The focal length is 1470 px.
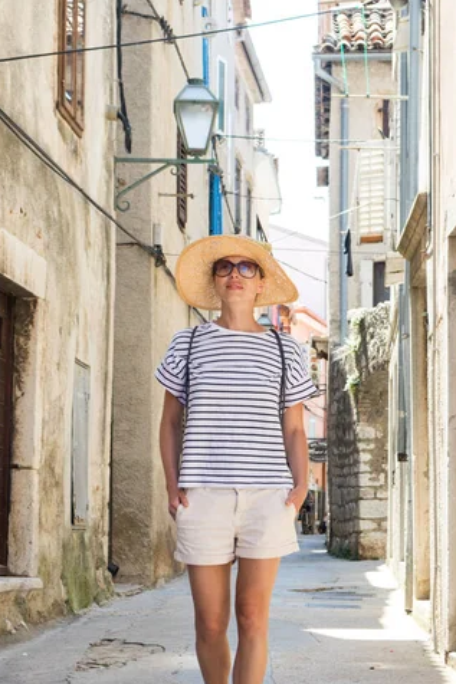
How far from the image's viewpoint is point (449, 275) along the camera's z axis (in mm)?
7858

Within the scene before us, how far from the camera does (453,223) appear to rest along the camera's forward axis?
7648 mm

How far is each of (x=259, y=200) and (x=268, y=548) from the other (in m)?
33.0

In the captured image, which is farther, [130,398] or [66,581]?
[130,398]

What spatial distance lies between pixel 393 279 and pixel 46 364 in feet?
16.0

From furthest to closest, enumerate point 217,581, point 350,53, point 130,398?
1. point 350,53
2. point 130,398
3. point 217,581

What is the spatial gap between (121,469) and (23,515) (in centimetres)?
559

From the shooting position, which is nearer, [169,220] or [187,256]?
[187,256]

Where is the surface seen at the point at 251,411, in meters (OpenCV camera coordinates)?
(0.07, 0.23, 4.73)

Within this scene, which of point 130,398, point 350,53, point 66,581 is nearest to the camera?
point 66,581

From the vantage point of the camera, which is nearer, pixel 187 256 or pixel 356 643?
pixel 187 256

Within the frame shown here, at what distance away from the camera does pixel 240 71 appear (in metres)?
33.6

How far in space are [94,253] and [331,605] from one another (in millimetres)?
3636

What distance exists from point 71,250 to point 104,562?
2.99m

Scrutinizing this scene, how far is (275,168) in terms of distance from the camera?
3902cm

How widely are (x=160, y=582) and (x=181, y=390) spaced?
10852 mm

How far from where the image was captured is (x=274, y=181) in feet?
125

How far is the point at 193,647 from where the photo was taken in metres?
7.89

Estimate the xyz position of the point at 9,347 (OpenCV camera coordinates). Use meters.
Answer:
(-1.49, 0.03, 10.00)

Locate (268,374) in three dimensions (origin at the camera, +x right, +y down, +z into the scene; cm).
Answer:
(13, 11, 482)

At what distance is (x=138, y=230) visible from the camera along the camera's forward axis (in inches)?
621

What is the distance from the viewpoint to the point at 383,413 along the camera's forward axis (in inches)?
850

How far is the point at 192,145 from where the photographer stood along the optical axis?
13042 mm
